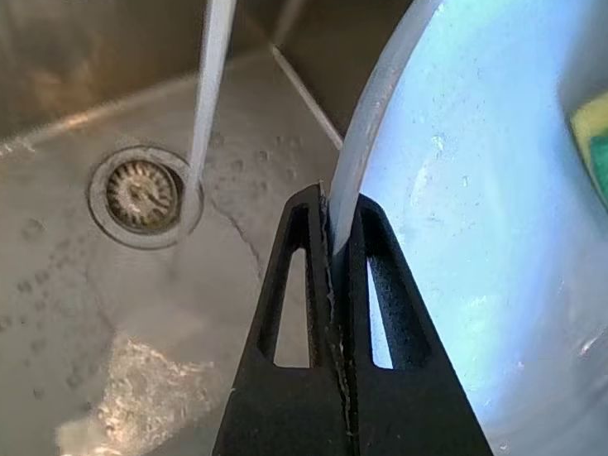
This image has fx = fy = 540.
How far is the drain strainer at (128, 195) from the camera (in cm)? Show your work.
Actual size ≈ 9.6 cm
Edges: (90, 190), (181, 202)
Size in pixels = sqrt((181 - 90)^2 + (202 - 190)^2) = 92 px
Distance from the camera = focal length * actual size / size in pixels = 540 * 9.6 / 92 = 56.3 cm
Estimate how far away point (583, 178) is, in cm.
18.8
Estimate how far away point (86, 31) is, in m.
0.479
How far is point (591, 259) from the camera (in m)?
0.200
